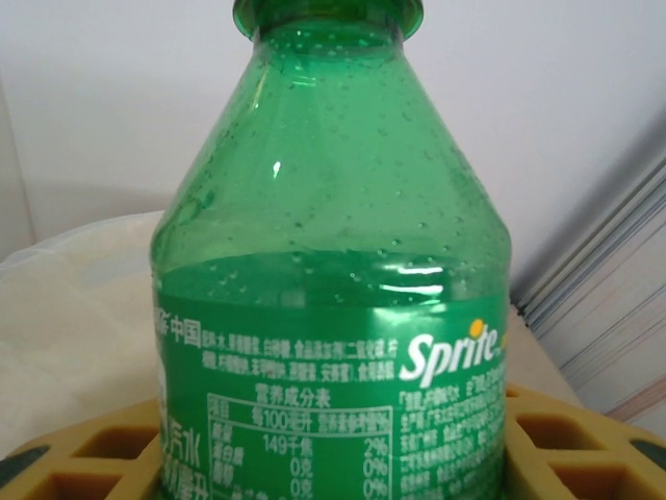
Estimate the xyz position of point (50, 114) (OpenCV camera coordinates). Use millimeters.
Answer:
(-298, -143, 430)

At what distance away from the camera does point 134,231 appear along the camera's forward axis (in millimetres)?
300

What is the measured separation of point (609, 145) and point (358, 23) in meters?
0.81

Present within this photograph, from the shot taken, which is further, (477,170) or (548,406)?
(477,170)

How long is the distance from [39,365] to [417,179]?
316mm

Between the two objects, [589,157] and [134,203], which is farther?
[589,157]

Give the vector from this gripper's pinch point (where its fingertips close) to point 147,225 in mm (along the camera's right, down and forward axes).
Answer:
(-138, -51, 211)

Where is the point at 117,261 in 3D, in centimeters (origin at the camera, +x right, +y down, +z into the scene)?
(-16.0, 1.1, 30.4)

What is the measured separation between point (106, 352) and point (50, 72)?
0.28 m

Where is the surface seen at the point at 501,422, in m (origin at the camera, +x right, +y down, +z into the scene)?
(0.026, 0.026, 0.061)

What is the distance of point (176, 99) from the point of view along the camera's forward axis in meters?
0.45

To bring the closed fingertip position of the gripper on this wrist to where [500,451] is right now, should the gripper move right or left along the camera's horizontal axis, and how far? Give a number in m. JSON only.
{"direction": "right", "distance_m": 0.024}

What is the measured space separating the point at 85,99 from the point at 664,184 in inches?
33.88

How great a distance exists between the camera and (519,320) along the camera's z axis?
0.83 m

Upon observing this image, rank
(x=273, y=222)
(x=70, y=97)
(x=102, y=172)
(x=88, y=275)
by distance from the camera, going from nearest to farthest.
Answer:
(x=273, y=222)
(x=88, y=275)
(x=70, y=97)
(x=102, y=172)

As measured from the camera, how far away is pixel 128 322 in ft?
1.14

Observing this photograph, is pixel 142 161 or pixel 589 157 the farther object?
pixel 589 157

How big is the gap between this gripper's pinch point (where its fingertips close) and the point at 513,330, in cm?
81.5

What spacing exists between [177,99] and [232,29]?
0.325 feet

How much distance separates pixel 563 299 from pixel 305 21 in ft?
3.04

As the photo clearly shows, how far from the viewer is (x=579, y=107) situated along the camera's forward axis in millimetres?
615

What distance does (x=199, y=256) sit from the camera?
5.4 centimetres

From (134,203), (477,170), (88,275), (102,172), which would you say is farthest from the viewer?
(477,170)

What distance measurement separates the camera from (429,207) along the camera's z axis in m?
0.06

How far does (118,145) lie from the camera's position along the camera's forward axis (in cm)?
47.3

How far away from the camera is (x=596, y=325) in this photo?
77.1 centimetres

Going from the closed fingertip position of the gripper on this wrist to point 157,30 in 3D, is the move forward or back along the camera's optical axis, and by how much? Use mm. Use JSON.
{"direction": "forward", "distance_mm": 305}
